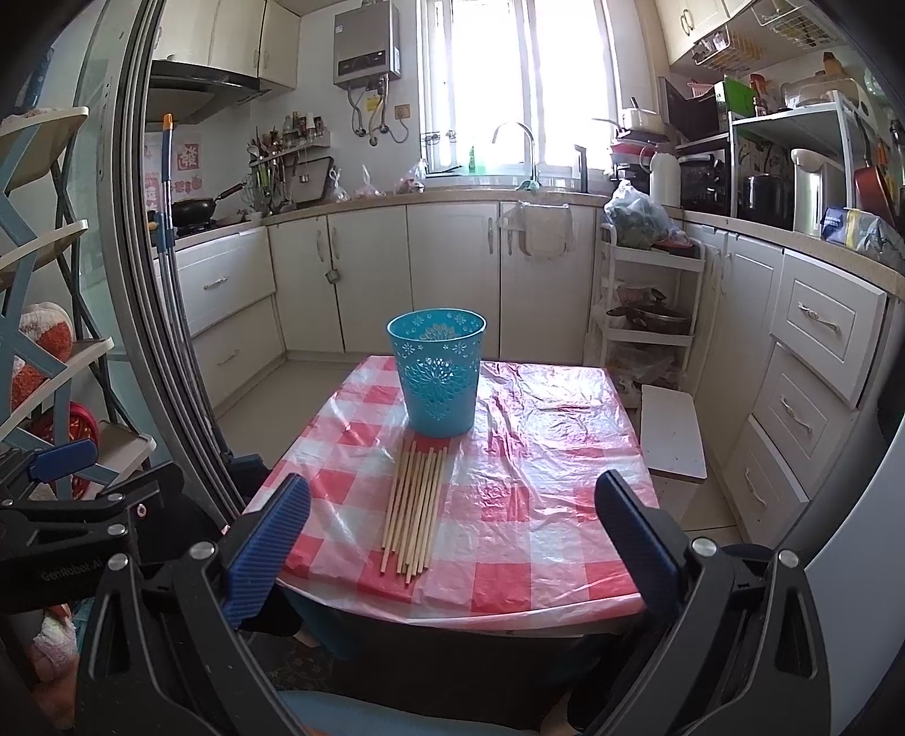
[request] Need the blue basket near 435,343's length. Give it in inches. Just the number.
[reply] 7.6
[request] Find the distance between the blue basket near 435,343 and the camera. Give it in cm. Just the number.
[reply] 41.9
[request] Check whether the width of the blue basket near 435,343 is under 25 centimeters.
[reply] yes
